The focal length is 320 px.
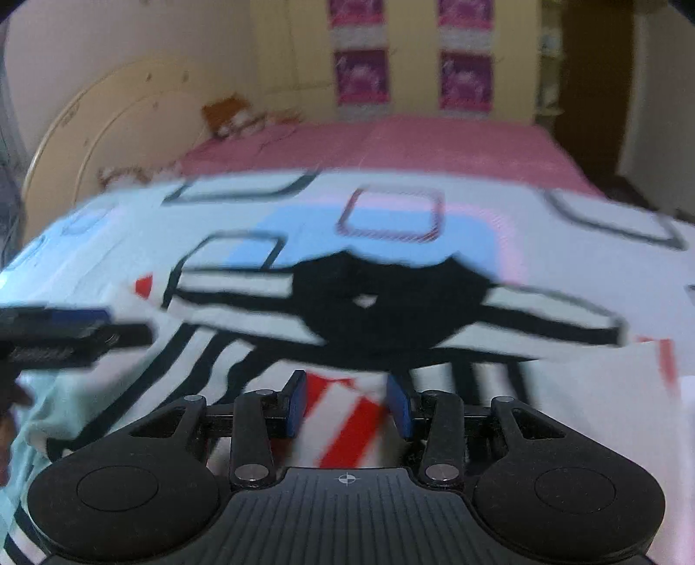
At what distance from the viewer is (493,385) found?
16.8 centimetres

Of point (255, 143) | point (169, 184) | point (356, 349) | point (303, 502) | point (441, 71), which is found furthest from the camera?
point (441, 71)

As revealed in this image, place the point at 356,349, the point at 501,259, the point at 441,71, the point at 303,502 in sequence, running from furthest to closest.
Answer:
the point at 441,71 → the point at 501,259 → the point at 356,349 → the point at 303,502

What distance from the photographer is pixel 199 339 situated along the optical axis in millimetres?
215

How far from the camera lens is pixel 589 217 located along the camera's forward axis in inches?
12.41

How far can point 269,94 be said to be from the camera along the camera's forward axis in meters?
2.049

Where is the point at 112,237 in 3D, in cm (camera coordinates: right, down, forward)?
(-34.0, -9.1, 37.9)

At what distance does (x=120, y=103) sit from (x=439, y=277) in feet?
4.665

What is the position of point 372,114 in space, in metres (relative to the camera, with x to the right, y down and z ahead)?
(0.198, -1.322, 2.054)

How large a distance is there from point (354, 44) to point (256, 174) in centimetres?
198.8

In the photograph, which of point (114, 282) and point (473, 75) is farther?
point (473, 75)

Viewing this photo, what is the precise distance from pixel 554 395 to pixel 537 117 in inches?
106.00

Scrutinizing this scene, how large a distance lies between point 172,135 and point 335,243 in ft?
4.774

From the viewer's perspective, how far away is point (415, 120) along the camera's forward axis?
1509 millimetres

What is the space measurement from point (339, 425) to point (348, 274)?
0.131 m

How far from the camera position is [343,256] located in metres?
0.276

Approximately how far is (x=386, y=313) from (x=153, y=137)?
1476mm

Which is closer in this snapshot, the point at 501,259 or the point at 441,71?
the point at 501,259

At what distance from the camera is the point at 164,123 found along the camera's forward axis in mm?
1187

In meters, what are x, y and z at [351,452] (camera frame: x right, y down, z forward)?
(0.003, 0.076, 0.149)

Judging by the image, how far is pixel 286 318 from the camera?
23.2 cm

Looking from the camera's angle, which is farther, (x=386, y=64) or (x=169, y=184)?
(x=386, y=64)

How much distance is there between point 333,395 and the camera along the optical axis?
6.89 inches
